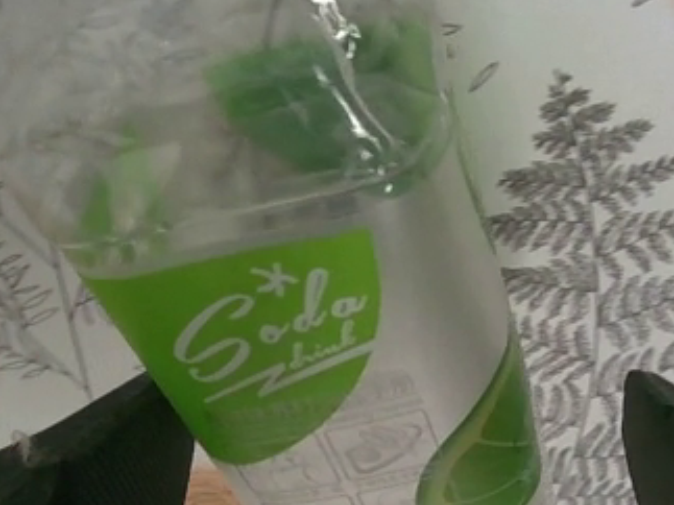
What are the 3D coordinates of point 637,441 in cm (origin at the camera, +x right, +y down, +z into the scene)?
(5.0, 3.2, 13.2)

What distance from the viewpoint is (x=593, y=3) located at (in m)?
0.138

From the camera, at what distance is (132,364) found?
20.2cm

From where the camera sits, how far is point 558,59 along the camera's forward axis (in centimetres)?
14.4

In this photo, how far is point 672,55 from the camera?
5.60 inches

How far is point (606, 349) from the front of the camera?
19.0cm

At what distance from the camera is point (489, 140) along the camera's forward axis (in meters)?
0.156

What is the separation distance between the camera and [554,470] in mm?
221

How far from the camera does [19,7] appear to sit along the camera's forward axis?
14.5 cm

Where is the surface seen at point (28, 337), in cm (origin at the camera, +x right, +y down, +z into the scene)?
(-7.3, 2.0, 19.8)

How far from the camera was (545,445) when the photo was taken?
0.702ft
